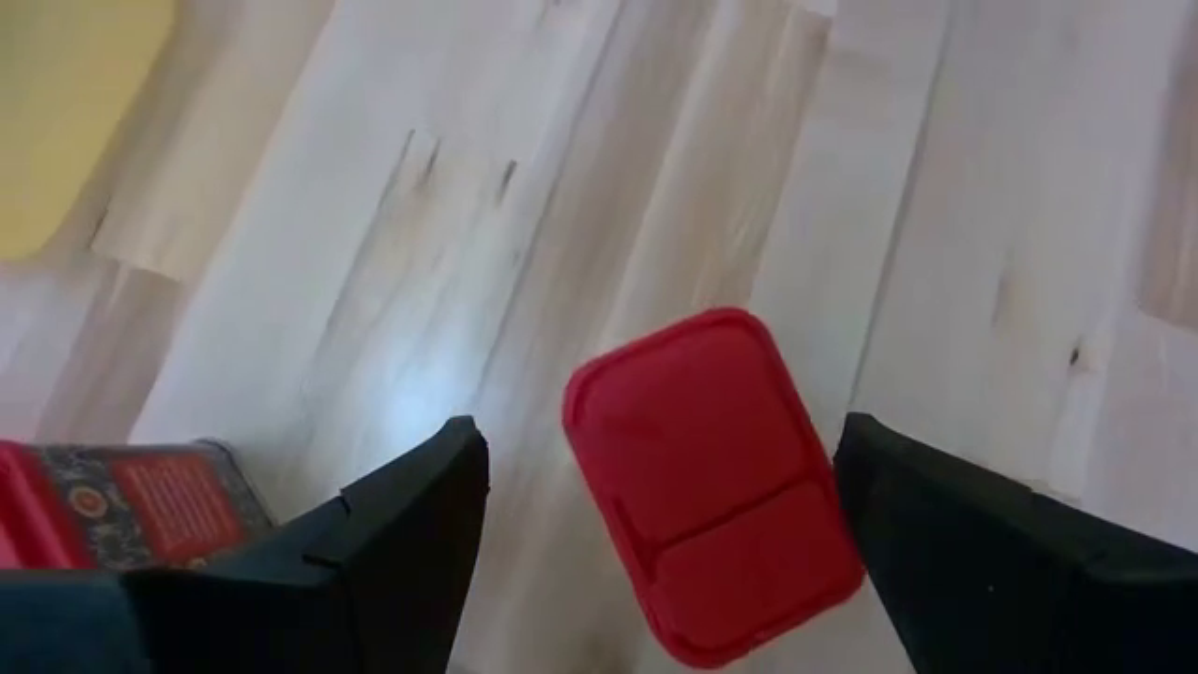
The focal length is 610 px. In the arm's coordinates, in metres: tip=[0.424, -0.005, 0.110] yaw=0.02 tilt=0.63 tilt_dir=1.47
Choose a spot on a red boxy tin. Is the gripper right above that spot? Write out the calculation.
Red boxy tin: at (693, 437)
Going straight down, the gripper lands at: (649, 456)
Offset right in the image ≈ 0.009 m
Offset up in the image ≈ 0.004 m
Image right, in the arm's axes = (cos(yaw), sin(yaw)) = (cos(0.02), sin(0.02)) = (1.000, 0.020)
Image up, in the arm's axes = (-sin(yaw), cos(yaw)) = (-0.020, 1.000)
Move = offset right * image right + offset up * image up = 0.009 * (1.000, 0.020) + 0.004 * (-0.020, 1.000) = (0.009, 0.004) m
Goal = tip + move = (0.424, -0.005) + (0.009, 0.004) = (0.433, -0.001) m
Distance to move = sqrt(0.009^2 + 0.004^2) = 0.010 m
Lined up (within 0.02 m)? 0.010 < 0.02, so yes
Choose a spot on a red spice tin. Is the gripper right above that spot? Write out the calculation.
Red spice tin: at (118, 508)
Going straight down, the gripper lands at: (649, 456)
Offset right in the image ≈ -0.114 m
Offset up in the image ≈ -0.010 m
Image right, in the arm's axes = (cos(yaw), sin(yaw)) = (cos(0.02), sin(0.02)) = (1.000, 0.020)
Image up, in the arm's axes = (-sin(yaw), cos(yaw)) = (-0.020, 1.000)
Move = offset right * image right + offset up * image up = -0.114 * (1.000, 0.020) + (-0.010) * (-0.020, 1.000) = (-0.114, -0.012) m
Goal = tip + move = (0.424, -0.005) + (-0.114, -0.012) = (0.310, -0.017) m
Distance to move = sqrt((-0.114)^2 + (-0.012)^2) = 0.115 m
Lined up (within 0.02 m)? 0.115 >= 0.02, so no
